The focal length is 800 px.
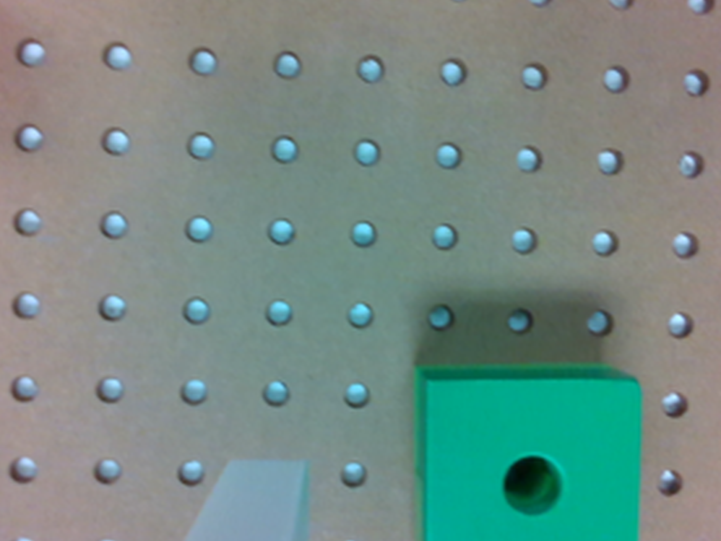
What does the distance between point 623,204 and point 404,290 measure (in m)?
0.074

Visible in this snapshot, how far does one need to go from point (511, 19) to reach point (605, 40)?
3.0 cm

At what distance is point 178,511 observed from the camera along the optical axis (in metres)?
0.249

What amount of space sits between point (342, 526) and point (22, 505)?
9.9 centimetres

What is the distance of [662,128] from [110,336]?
7.20 inches

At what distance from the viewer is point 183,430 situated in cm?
24.8

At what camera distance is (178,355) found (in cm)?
24.7

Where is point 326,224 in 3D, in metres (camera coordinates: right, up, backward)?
(-0.011, 0.014, -0.247)

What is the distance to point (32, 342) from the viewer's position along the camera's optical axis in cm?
24.4

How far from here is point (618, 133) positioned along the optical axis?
252 millimetres

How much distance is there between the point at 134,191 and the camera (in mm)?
244

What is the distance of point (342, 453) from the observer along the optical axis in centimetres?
25.1

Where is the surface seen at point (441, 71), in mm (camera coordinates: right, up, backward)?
(25, 61, -248)

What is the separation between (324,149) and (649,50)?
0.346 feet

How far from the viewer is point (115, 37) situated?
0.242 meters

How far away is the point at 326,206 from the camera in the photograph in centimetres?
24.7

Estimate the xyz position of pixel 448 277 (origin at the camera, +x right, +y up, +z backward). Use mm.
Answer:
(28, -2, -250)

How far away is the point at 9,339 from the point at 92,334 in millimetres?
25
